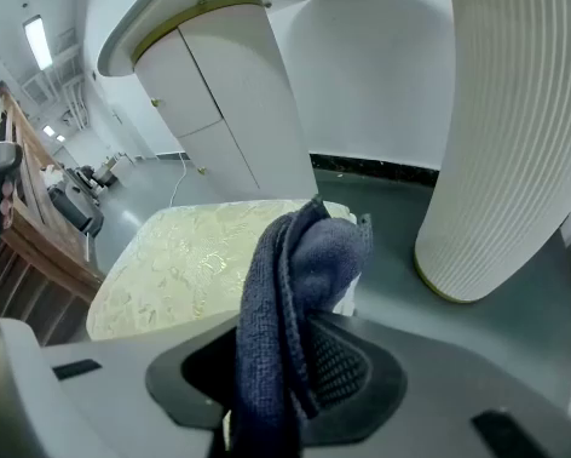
(1) Which is at a greater distance from the camera, the spot at pixel [265, 158] or the spot at pixel [357, 211]?
Solution: spot at pixel [357, 211]
(2) Which is at a greater distance from the camera, the spot at pixel [310, 57] or the spot at pixel [425, 234]?
Solution: spot at pixel [310, 57]
(3) Which is at a greater distance from the camera, the spot at pixel [382, 290] or the spot at pixel [202, 133]?
Solution: spot at pixel [382, 290]
